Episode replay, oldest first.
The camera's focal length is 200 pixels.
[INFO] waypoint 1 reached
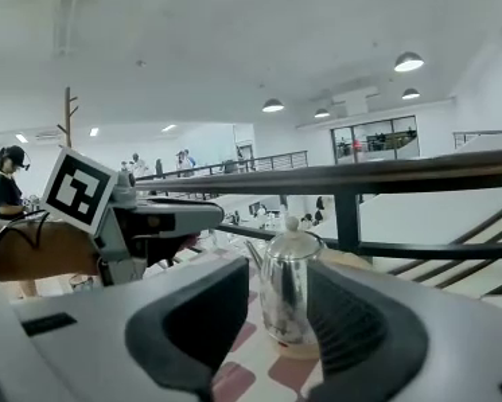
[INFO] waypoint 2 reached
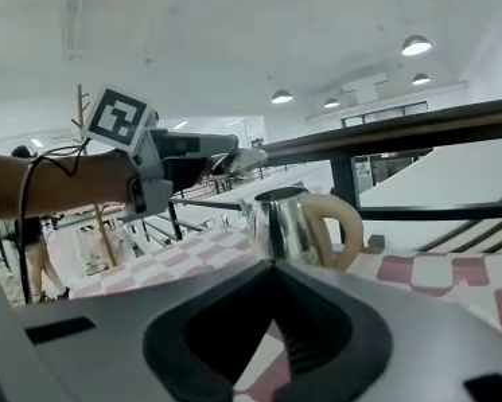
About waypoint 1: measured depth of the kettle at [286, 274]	31 cm.
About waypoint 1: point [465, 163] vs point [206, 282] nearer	Point [206, 282].
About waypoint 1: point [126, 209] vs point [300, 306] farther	Point [300, 306].
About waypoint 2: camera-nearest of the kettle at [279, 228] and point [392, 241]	The kettle at [279, 228].
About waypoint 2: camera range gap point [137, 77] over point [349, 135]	323 cm.
